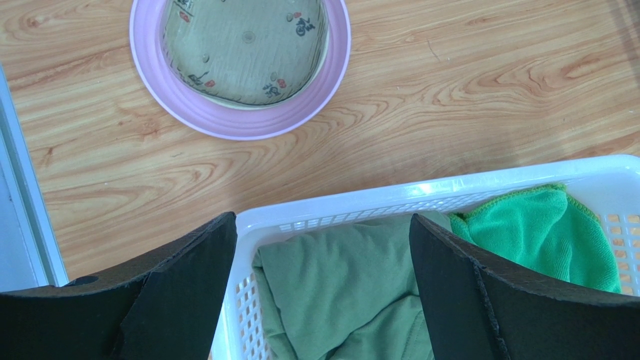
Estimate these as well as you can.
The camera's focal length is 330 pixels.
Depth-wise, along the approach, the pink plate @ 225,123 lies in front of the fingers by 6.0 inches.
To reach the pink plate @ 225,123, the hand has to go left.
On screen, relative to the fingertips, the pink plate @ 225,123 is higher.
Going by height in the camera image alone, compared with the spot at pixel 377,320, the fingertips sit higher.
